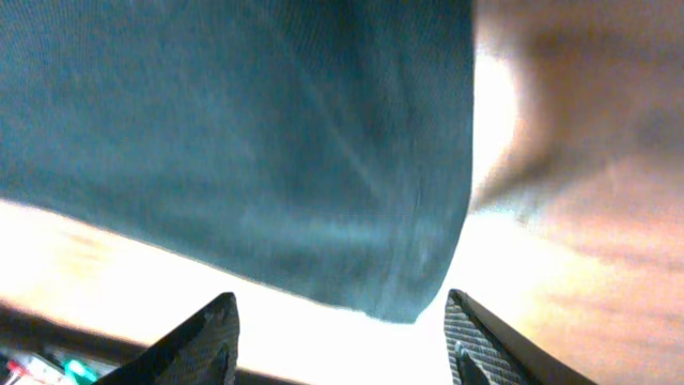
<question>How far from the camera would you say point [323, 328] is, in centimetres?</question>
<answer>About 17.3 cm.</answer>
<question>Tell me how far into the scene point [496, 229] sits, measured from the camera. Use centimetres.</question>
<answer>Somewhere near 9.9 cm.</answer>
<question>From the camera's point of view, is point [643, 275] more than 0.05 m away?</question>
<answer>Yes</answer>
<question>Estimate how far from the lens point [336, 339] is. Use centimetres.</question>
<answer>Point [336, 339] sits about 17.6 cm away.</answer>
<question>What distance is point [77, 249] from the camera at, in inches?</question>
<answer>The camera is 7.7 in from point [77, 249].</answer>
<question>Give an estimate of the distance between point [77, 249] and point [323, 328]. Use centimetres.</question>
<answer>About 14.7 cm.</answer>
